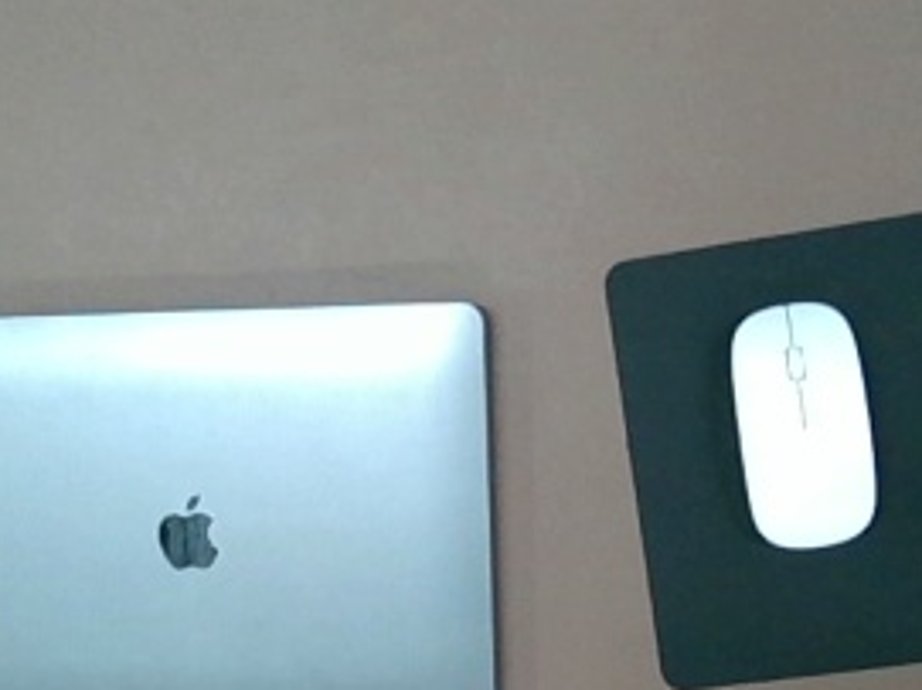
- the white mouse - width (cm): 5.9
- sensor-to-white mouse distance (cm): 59.3
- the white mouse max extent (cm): 11.2
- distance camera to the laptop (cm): 65.4
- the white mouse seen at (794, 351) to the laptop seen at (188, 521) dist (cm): 30.4
